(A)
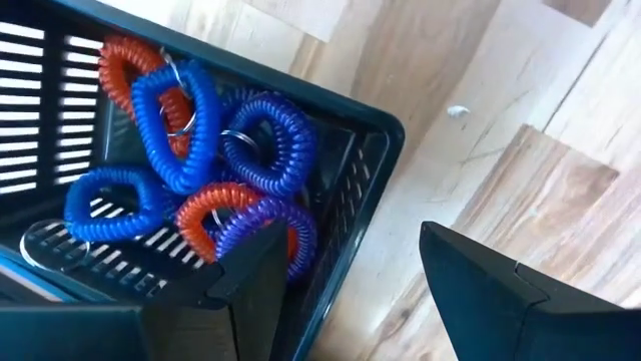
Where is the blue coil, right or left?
Left.
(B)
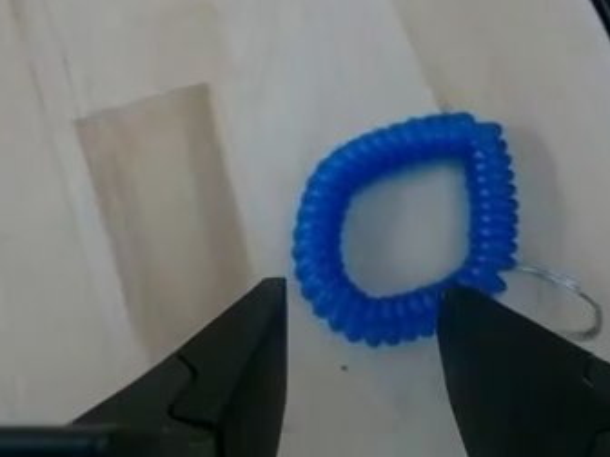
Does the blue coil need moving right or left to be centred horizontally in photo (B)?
Left.
